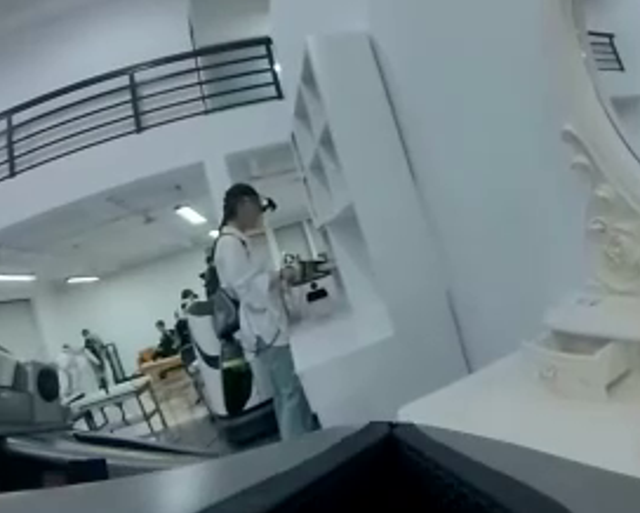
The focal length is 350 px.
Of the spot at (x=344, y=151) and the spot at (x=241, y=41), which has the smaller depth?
The spot at (x=344, y=151)
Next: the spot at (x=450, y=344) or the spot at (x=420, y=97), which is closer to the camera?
The spot at (x=420, y=97)
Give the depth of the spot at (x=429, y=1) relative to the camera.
Approximately 827 mm
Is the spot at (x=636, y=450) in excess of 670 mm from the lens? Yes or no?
No
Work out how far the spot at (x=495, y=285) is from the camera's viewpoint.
Approximately 937 mm
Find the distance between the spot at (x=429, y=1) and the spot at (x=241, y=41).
Approximately 3410 mm
